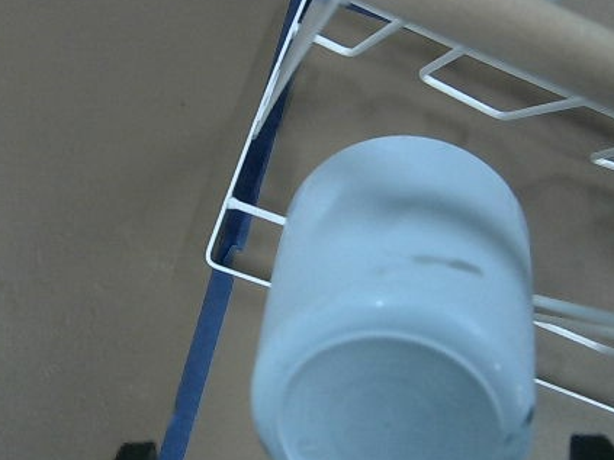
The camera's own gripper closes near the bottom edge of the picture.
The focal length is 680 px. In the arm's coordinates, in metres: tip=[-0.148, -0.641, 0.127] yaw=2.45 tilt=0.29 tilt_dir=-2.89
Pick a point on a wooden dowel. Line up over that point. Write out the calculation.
Wooden dowel: pixel (540, 7)
Where the gripper would land: (358, 453)
Error right in the picture ≈ 0.022 m
Error up in the picture ≈ 0.087 m
Picture right, in the arm's axes = (cos(yaw), sin(yaw)) = (cos(2.45), sin(2.45)) = (-0.770, 0.638)
Picture up, in the arm's axes = (-sin(yaw), cos(yaw)) = (-0.638, -0.770)
Move = error right * picture right + error up * picture up = 0.022 * (-0.770, 0.638) + 0.087 * (-0.638, -0.770) = (-0.072, -0.053) m
New position = tip + move = (-0.148, -0.641) + (-0.072, -0.053) = (-0.220, -0.694) m
Length of the move = sqrt((-0.072)^2 + (-0.053)^2) = 0.089 m
Lined up before moving (within 0.02 m)? 0.089 >= 0.02, so no
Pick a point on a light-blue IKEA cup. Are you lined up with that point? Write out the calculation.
Light-blue IKEA cup: pixel (401, 343)
Where the gripper would land: (358, 453)
Error right in the picture ≈ -0.001 m
Error up in the picture ≈ 0.028 m
Picture right, in the arm's axes = (cos(yaw), sin(yaw)) = (cos(2.45), sin(2.45)) = (-0.770, 0.638)
Picture up, in the arm's axes = (-sin(yaw), cos(yaw)) = (-0.638, -0.770)
Move = error right * picture right + error up * picture up = -0.001 * (-0.770, 0.638) + 0.028 * (-0.638, -0.770) = (-0.017, -0.022) m
New position = tip + move = (-0.148, -0.641) + (-0.017, -0.022) = (-0.165, -0.663) m
Length of the move = sqrt((-0.017)^2 + (-0.022)^2) = 0.028 m
Lined up (within 0.02 m)? 0.028 >= 0.02, so no
